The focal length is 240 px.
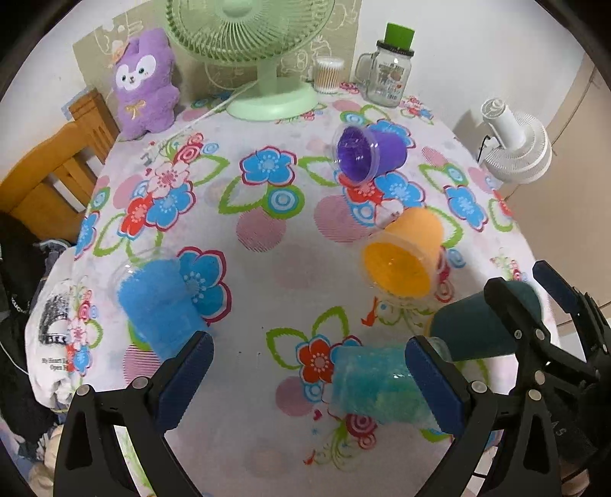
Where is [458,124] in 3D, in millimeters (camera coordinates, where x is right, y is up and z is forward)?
(542, 507, 596)

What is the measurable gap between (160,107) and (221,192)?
25.4 cm

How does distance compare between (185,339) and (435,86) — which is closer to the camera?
(185,339)

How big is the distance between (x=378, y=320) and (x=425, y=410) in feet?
0.337

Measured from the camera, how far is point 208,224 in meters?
0.248

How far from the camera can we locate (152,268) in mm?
158

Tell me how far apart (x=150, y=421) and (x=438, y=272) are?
27.4 cm

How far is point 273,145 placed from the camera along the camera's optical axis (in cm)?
30.5

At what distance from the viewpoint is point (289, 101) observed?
1.090 ft

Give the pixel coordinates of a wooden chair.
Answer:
[50, 168]

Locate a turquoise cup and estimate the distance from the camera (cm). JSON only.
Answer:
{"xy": [370, 380], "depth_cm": 14.0}

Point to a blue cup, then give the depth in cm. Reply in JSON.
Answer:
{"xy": [157, 302], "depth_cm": 15.3}

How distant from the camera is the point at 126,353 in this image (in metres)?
0.183

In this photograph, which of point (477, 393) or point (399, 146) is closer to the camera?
point (477, 393)

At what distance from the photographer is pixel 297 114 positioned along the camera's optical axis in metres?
0.341

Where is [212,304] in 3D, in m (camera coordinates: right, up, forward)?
(-0.091, -0.037, 0.212)

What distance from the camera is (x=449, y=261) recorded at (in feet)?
0.794

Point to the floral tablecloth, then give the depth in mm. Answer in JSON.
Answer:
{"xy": [267, 268], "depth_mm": 230}

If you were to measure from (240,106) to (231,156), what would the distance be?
129 millimetres

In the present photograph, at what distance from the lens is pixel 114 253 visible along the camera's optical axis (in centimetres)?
22.7

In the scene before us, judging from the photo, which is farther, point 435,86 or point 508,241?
point 435,86
